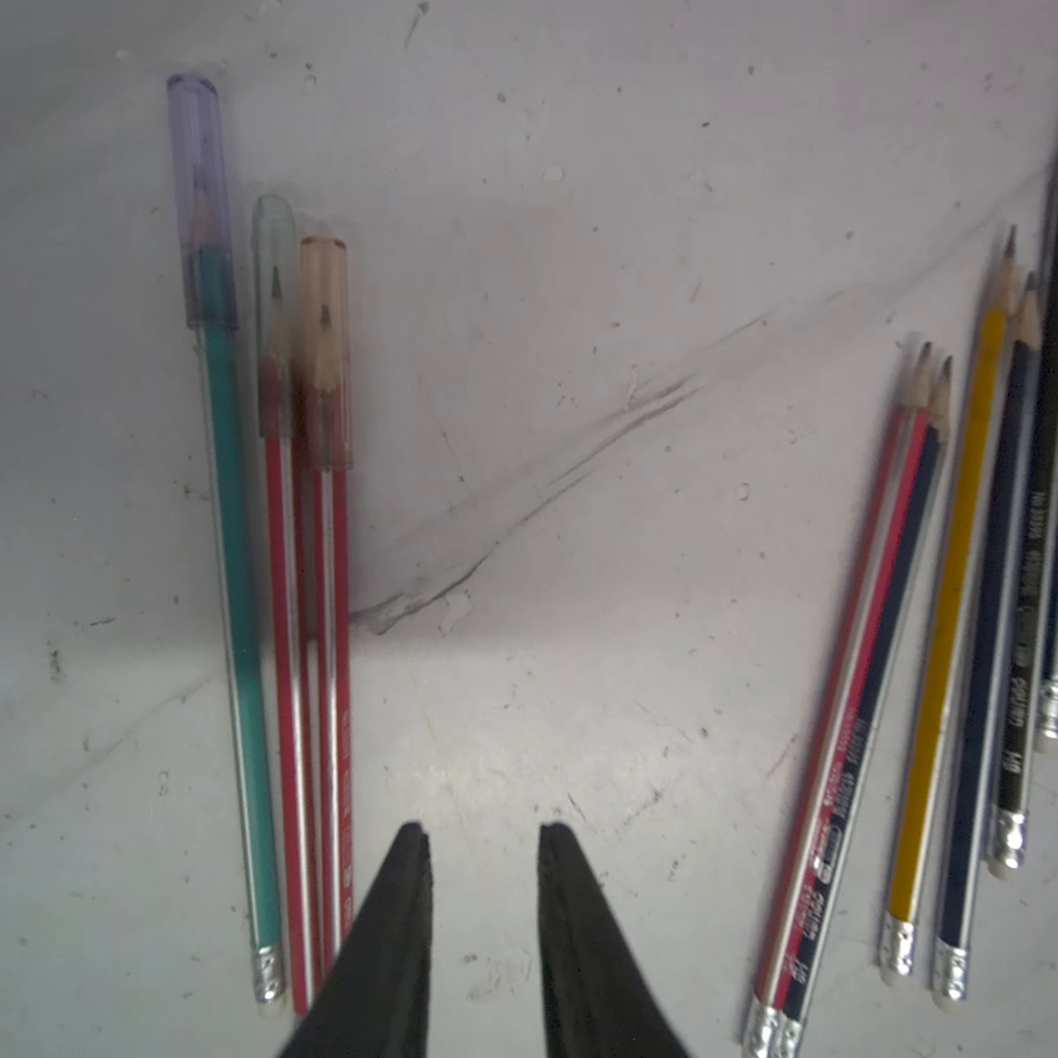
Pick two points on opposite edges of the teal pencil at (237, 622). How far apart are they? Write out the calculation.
True size ≈ 20.7 cm
Edge pixels: (190, 75), (270, 1000)
Size in pixels = √((270 - 190)² + (1000 - 75)²) = 928 px
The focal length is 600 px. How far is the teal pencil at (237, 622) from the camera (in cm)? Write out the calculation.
Depth = focal length · true size / size in pixels = 600 · 20.7 / 928 = 13.4 cm
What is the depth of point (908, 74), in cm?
14.0
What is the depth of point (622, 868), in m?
0.159
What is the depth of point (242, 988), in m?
0.155
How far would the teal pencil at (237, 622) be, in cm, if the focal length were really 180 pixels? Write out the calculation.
Depth = focal length · true size / size in pixels = 180 · 20.7 / 928 = 4.0 cm
